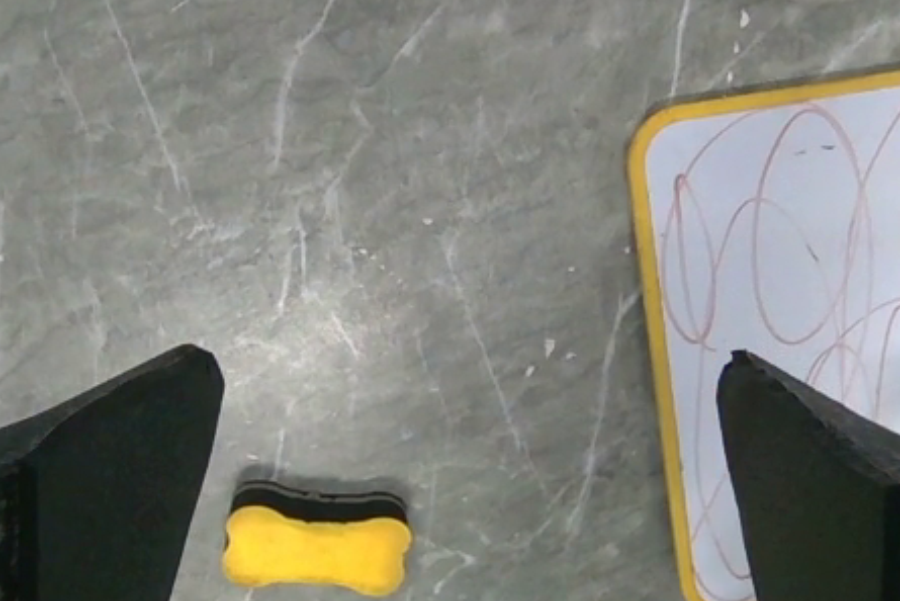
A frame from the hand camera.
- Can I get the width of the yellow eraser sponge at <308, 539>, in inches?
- 1.4 in
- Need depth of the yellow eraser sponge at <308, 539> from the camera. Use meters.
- 0.344 m
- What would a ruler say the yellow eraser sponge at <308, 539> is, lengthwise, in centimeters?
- 7.1 cm
